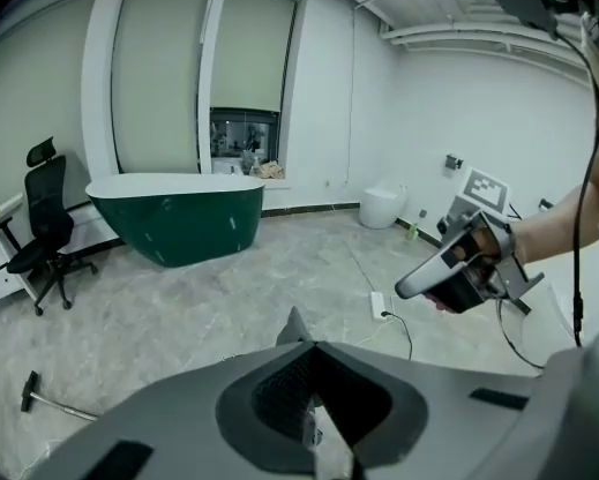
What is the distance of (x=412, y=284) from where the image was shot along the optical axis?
0.537ft

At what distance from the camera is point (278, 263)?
131.0 cm

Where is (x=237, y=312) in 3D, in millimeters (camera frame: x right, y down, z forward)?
(-354, 397, 902)

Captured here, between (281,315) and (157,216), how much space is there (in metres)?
0.919

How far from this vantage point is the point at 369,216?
2008mm

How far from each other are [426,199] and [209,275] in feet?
8.103

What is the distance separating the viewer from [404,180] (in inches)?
82.42

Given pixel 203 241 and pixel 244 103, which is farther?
pixel 244 103

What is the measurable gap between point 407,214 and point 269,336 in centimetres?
228.0

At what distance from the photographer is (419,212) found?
191.8 cm

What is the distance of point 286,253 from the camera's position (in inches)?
56.54

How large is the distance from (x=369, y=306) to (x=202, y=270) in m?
1.173

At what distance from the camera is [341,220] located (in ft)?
7.056

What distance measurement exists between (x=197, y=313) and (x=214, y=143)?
155.2cm

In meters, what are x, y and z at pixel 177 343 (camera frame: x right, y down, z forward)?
(-0.620, 0.495, 0.687)

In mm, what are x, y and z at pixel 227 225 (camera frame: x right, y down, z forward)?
(-497, -106, 1184)

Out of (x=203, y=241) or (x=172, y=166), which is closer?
(x=203, y=241)

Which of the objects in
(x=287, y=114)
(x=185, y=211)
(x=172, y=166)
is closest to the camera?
(x=185, y=211)

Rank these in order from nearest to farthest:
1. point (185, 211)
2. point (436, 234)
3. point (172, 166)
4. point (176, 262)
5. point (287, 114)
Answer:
point (185, 211)
point (176, 262)
point (172, 166)
point (287, 114)
point (436, 234)

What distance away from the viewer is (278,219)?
199.3 cm

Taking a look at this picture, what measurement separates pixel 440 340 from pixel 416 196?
1.832 meters

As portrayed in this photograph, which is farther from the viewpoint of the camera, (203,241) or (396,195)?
(396,195)

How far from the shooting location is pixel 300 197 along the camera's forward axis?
213.6 centimetres
